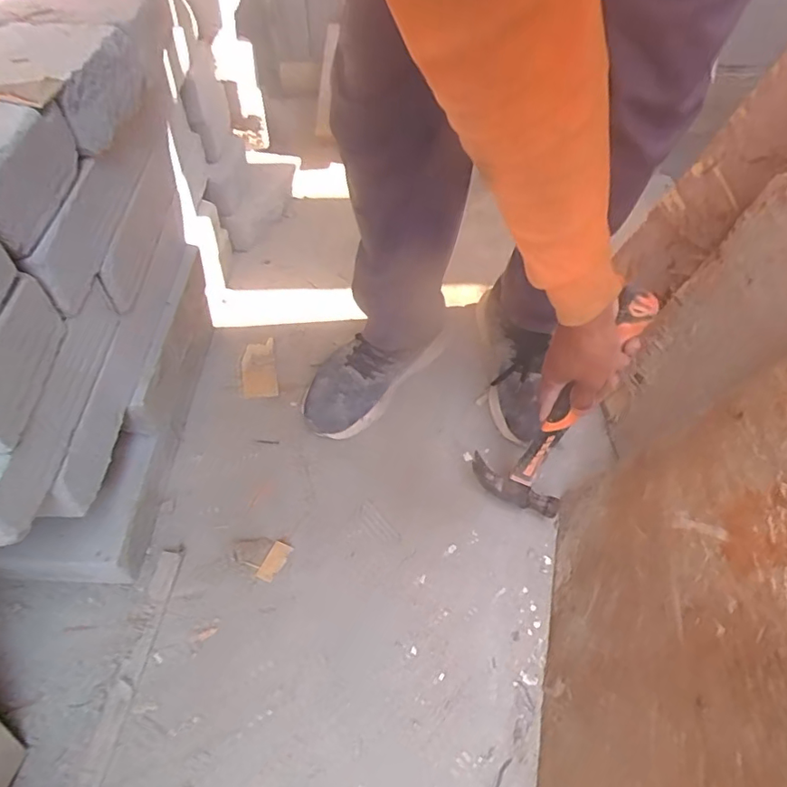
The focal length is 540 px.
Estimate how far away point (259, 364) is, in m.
0.841
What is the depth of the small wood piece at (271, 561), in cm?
68.6
